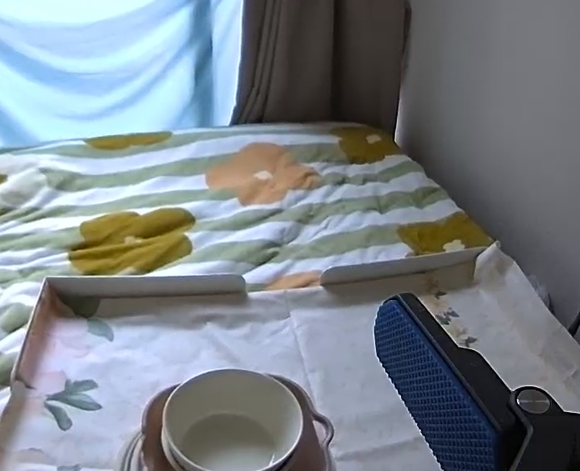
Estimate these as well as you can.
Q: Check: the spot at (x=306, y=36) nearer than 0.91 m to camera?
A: no
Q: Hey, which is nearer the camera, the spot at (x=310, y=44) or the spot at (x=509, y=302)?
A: spot at (x=509, y=302)
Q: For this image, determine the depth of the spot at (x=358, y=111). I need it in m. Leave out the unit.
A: 1.73
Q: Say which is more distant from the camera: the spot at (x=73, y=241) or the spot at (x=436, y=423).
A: spot at (x=73, y=241)
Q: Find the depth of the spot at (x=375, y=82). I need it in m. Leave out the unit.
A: 1.66
